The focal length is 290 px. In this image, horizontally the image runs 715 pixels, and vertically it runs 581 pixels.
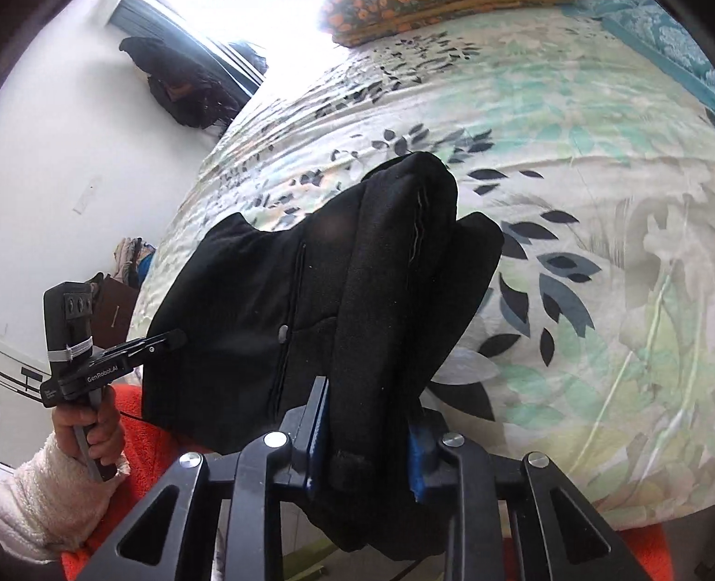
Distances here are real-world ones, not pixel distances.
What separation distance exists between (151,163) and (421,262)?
100.87 inches

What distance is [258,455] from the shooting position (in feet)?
0.218

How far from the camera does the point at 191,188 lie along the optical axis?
869 mm

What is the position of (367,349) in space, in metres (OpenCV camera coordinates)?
(0.004, 0.022, 0.104)

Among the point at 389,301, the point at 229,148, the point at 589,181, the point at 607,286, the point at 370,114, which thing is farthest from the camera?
the point at 229,148

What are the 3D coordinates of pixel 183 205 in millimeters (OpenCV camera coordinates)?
(-601, -304, 826)

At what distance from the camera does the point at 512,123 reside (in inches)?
10.31

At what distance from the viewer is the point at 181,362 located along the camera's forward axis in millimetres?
240

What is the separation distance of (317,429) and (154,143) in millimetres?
2685

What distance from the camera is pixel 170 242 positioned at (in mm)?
732

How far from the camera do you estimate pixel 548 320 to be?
160mm

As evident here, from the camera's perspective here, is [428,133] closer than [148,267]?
Yes

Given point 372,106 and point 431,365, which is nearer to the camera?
point 431,365

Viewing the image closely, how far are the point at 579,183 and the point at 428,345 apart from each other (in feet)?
0.711

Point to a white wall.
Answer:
(56, 155)

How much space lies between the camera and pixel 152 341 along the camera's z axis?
22.0 cm

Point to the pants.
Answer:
(264, 295)

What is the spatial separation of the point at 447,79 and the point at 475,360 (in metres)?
0.478

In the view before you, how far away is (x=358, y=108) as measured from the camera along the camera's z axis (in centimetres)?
46.0
